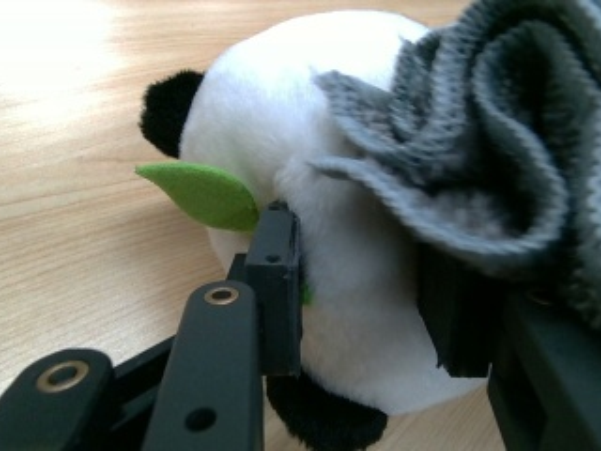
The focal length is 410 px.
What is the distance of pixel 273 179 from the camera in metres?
0.101

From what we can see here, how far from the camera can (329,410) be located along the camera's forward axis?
10.5cm

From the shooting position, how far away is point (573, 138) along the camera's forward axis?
0.271ft

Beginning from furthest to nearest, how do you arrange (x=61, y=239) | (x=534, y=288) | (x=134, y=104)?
(x=134, y=104)
(x=61, y=239)
(x=534, y=288)

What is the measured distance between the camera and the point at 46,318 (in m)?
0.146

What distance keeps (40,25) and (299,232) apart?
21.5cm

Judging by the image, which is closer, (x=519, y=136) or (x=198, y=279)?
(x=519, y=136)

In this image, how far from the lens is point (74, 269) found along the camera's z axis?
0.158 meters

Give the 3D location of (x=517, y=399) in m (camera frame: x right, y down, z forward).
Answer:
(0.038, 0.030, 0.069)

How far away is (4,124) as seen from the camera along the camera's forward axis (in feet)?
0.596

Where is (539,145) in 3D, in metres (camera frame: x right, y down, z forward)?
(0.052, -0.017, 0.086)

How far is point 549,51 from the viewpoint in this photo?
8.9 centimetres

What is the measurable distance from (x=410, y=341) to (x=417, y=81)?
0.062 meters

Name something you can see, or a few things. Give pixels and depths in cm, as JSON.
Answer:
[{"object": "sock", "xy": [536, 160], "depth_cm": 8.4}, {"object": "green felt leaf", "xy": [203, 194], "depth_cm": 11.4}]

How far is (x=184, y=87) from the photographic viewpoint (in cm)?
14.1

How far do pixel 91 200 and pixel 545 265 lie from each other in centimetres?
17.0

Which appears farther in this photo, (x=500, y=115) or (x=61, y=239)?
(x=61, y=239)

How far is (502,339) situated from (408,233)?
0.030m
